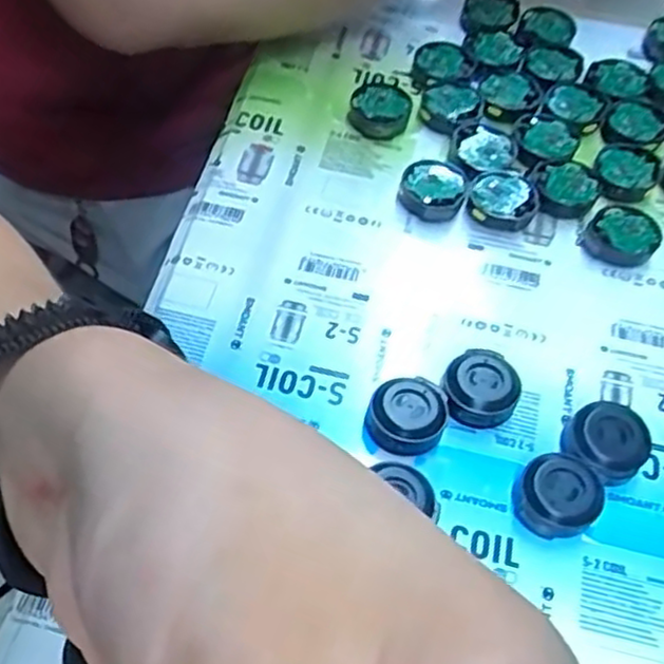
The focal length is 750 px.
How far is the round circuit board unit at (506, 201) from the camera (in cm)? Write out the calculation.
Edge pixels: (466, 201), (538, 201)
Actual span: about 3.3 cm
Apparent span = 538 - 466 = 72 px
Depth = focal length * actual span / apparent span = 750 * 3.3 / 72 = 34.4 cm
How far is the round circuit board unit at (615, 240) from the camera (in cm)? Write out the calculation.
Edge pixels: (579, 236), (662, 236)
Actual span: about 3.7 cm
Apparent span = 662 - 579 = 83 px
Depth = focal length * actual span / apparent span = 750 * 3.7 / 83 = 33.4 cm
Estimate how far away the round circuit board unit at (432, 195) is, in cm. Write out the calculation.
Edge pixels: (397, 191), (466, 191)
Actual span: about 3.2 cm
Apparent span = 466 - 397 = 69 px
Depth = focal length * actual span / apparent span = 750 * 3.2 / 69 = 34.8 cm
